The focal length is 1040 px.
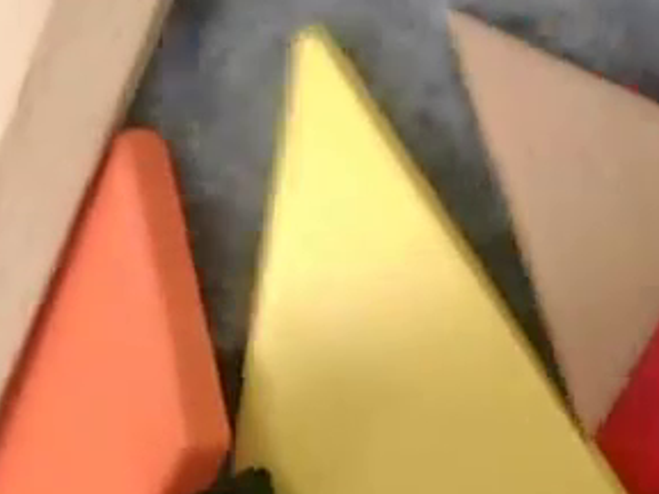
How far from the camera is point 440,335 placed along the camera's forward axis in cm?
11.0

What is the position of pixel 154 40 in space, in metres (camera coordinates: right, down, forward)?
(-0.019, -0.022, 0.112)

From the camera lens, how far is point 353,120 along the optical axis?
0.11m

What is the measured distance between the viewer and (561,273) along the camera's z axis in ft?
0.37

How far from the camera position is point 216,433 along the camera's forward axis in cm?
10.9

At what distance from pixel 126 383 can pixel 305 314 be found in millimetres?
21

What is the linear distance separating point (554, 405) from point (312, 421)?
1.05 inches

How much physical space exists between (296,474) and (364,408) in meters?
0.01

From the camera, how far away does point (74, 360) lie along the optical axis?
0.11 meters

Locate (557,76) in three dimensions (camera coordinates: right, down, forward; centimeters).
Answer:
(2.3, -1.7, 10.9)

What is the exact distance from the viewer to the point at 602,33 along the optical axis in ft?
0.39

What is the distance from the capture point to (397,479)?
0.12 metres

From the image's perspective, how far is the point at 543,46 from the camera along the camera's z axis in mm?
118

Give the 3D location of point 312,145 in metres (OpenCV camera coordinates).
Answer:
(-0.002, -0.011, 0.110)

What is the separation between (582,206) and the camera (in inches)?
4.38

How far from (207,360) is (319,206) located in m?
0.02

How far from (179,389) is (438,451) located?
0.096 ft

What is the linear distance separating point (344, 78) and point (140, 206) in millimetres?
25
